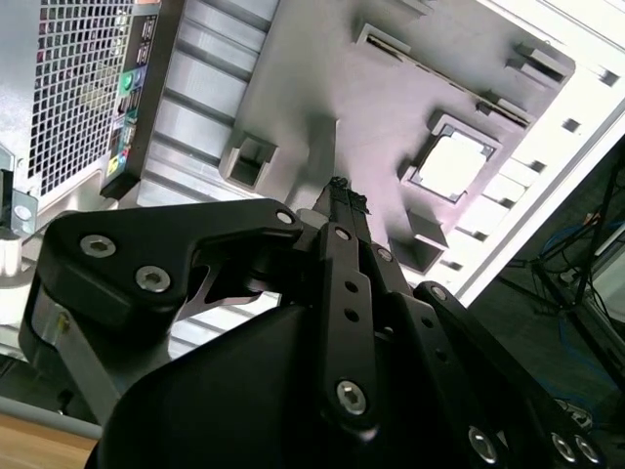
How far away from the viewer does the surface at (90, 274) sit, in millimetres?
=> 68
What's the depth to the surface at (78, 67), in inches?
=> 8.1
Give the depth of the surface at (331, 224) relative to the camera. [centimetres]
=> 12.1
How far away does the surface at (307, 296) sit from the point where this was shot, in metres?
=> 0.101
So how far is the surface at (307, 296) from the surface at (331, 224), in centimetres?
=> 2.9
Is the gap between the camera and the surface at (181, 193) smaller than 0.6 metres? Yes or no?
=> yes
